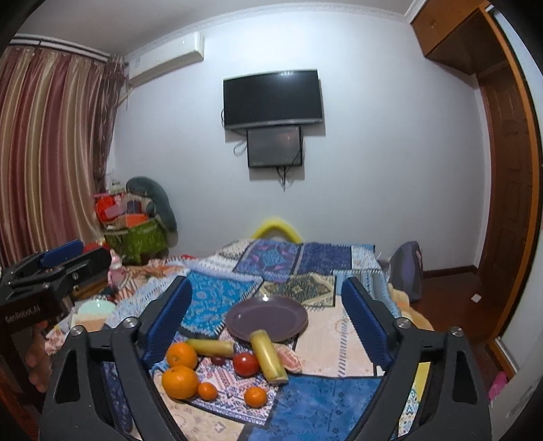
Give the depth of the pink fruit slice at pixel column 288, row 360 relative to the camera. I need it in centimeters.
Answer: roughly 32.1 cm
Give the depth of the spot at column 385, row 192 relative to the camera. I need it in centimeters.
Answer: roughly 141.9 cm
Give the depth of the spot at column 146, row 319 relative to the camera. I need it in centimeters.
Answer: roughly 7.3 cm
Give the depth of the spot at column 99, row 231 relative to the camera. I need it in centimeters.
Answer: roughly 134.1 cm
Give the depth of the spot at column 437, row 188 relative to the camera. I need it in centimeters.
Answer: roughly 132.2 cm
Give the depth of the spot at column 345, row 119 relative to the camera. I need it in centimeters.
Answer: roughly 135.2 cm
